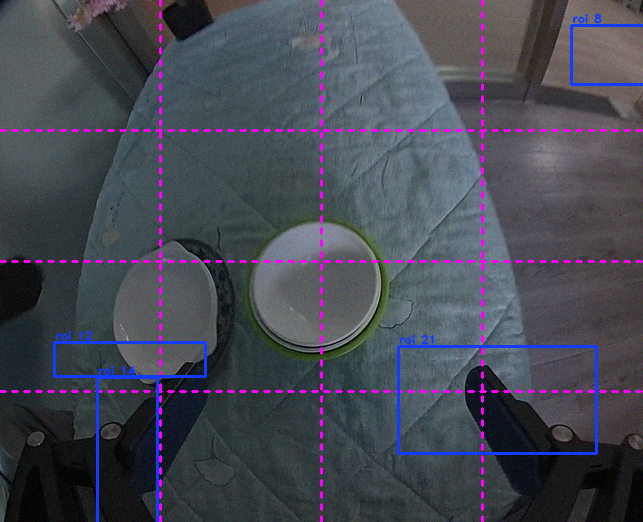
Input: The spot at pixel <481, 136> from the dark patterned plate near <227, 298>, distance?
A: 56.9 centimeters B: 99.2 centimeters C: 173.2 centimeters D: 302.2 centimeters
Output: B
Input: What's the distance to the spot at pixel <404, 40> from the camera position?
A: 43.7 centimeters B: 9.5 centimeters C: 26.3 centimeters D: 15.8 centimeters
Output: A
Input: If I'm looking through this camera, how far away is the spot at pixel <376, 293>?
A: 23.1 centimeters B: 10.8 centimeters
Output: A
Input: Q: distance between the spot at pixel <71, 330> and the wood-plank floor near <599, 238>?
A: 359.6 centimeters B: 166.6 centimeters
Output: B
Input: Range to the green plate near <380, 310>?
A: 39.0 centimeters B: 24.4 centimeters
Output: B
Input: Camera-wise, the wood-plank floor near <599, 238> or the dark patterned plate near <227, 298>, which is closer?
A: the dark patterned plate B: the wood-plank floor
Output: A
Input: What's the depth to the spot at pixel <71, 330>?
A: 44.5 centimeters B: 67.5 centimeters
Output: B
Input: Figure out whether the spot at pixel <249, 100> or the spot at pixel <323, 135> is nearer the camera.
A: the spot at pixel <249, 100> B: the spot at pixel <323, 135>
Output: B
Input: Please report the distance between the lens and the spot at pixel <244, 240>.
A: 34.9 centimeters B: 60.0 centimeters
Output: A
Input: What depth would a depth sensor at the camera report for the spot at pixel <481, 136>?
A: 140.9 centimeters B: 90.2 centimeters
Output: B
